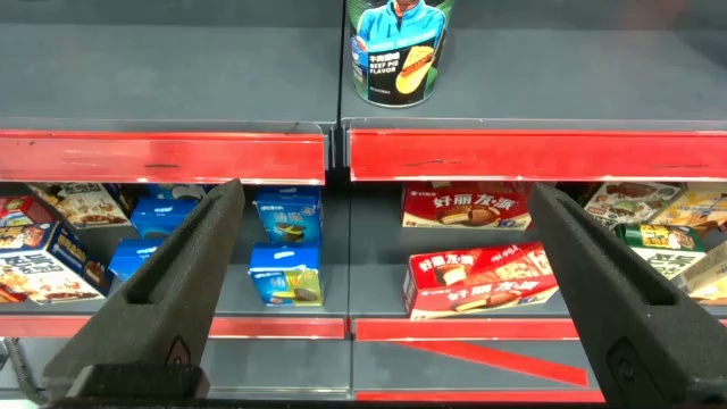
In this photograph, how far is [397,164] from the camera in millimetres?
281

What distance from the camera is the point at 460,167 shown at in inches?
11.16

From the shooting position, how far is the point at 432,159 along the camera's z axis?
27.9 centimetres
